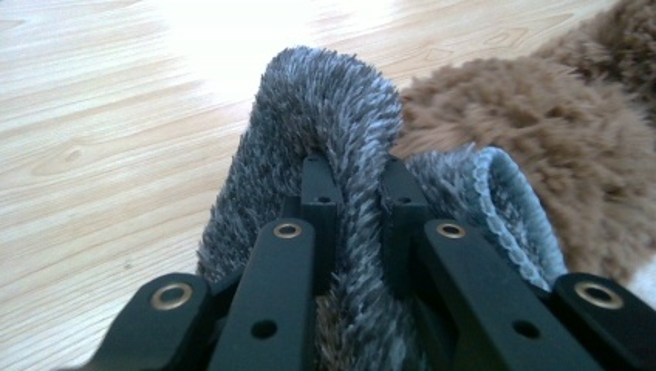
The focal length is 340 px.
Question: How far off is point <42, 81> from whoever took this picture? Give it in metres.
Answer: 0.250 metres

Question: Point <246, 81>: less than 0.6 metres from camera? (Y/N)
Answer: Y

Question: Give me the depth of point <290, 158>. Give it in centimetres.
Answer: 12.9 centimetres

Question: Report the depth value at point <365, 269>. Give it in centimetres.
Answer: 8.5 centimetres

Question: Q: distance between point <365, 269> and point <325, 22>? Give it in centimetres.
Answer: 29.3 centimetres

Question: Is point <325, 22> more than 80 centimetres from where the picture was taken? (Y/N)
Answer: N

